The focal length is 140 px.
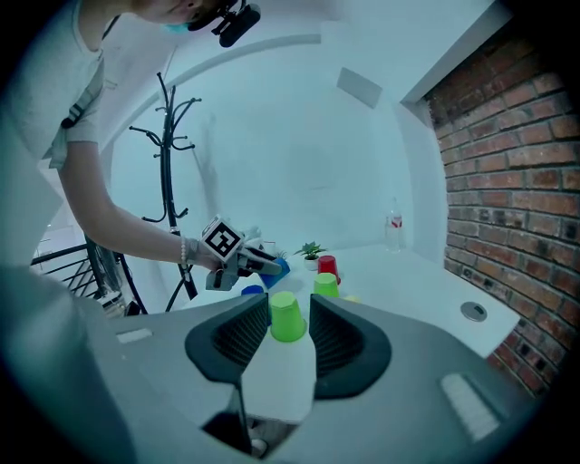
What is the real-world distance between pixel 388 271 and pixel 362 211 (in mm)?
321

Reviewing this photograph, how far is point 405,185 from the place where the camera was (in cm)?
44.6

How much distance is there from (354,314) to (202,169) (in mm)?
878

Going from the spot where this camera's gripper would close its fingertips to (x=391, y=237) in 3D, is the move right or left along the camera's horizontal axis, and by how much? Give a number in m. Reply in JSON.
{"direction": "right", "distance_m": 0.415}

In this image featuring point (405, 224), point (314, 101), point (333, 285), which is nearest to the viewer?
point (333, 285)

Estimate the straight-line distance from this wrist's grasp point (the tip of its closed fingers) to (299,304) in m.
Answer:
0.246

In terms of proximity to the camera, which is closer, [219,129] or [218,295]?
[218,295]

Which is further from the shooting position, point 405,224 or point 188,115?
point 188,115

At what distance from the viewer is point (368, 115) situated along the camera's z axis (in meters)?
0.517

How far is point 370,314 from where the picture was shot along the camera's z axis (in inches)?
2.66

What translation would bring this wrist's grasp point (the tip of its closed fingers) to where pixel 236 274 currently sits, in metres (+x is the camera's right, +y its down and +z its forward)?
(-0.101, 0.045, 0.163)

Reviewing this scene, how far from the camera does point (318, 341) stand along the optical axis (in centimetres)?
8.9

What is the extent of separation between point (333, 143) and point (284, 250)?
1.869 feet

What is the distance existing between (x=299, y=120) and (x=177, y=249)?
719 mm

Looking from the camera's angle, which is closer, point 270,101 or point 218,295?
point 218,295

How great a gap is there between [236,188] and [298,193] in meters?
0.318

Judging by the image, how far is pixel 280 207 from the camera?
0.648 m

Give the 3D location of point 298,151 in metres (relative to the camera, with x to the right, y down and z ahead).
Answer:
(0.047, -0.358, 0.599)

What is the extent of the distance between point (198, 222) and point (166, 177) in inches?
12.54

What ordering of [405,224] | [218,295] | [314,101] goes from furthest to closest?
[314,101], [405,224], [218,295]

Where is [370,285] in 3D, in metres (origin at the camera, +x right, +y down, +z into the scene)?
(0.221, 0.156, 0.325)

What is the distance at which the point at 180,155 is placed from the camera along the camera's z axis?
66.9 cm

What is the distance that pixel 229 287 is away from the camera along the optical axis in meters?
0.279

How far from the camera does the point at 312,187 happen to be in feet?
2.021

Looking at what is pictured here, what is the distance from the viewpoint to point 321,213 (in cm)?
62.8

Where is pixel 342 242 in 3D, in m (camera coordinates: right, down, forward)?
(0.257, 0.071, 0.633)

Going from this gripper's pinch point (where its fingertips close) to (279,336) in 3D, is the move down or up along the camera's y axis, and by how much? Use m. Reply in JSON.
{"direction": "down", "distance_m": 0.145}
